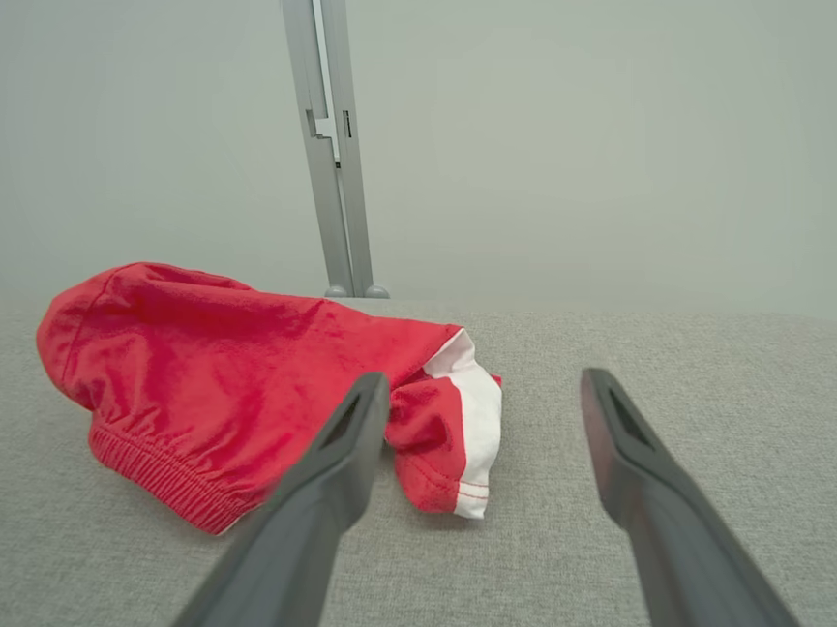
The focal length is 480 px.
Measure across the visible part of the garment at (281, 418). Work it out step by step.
Real span ~ 21.2 cm
Edge pixels: (44, 368), (492, 463)
Span in the image = sqrt((492 - 44)**2 + (463 - 368)**2) = 458 px
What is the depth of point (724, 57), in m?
0.61
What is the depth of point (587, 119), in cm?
65.3
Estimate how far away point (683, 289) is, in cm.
77.8
